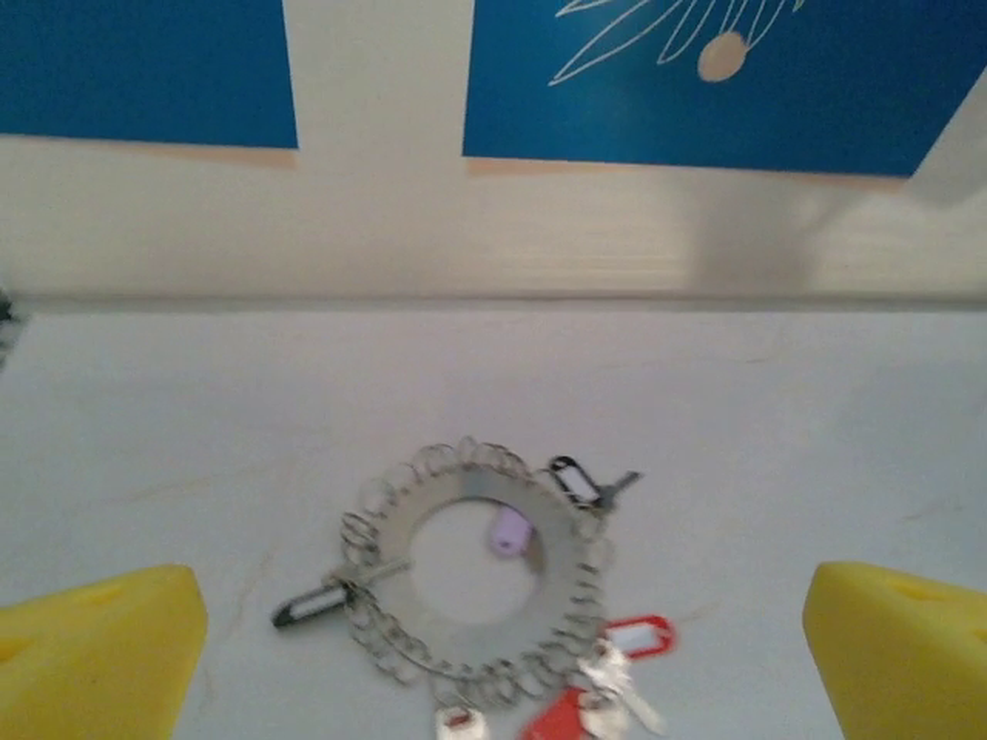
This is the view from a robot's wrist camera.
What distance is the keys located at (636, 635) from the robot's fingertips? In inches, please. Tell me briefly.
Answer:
About 11.7 inches.
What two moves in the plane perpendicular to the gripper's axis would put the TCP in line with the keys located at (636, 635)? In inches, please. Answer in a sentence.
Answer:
Move 3.2 inches to the right and 8.7 inches down.
